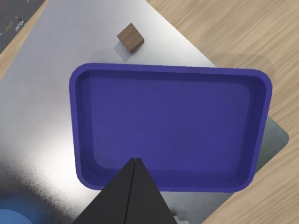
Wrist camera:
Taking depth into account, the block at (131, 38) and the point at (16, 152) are 0.244 metres apart.
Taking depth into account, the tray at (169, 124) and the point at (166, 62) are 0.089 metres apart.
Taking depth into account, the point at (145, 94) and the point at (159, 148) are 0.086 metres apart.
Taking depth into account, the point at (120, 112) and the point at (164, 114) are 0.064 metres apart.
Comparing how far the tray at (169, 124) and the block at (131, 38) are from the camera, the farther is the tray.
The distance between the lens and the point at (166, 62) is 0.217 metres.
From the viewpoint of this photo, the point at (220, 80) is 0.221 metres away.
